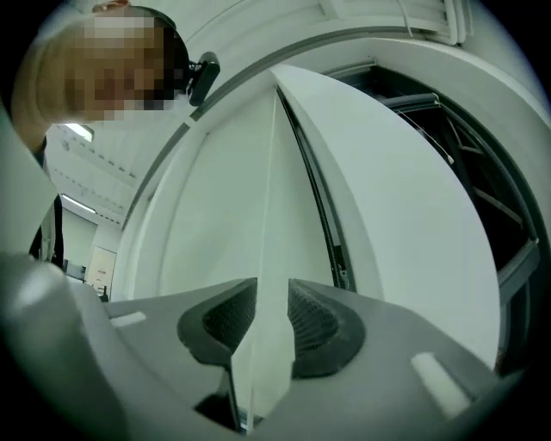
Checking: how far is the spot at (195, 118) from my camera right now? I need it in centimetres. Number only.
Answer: 91.5
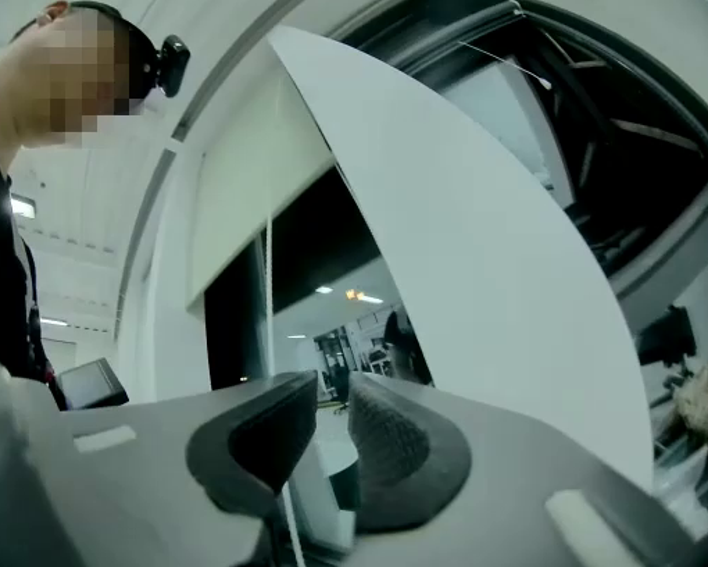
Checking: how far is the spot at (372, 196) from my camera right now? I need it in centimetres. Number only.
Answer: 11.9
